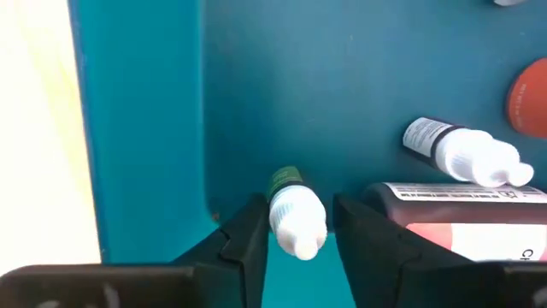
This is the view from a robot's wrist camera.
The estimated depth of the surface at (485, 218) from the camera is 9.7 centimeters.
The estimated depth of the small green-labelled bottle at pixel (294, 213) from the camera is 8.3 centimeters.
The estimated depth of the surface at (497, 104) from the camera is 12.5 centimeters.
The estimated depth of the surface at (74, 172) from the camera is 12.0 centimeters.
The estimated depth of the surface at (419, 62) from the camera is 11.8 centimeters.
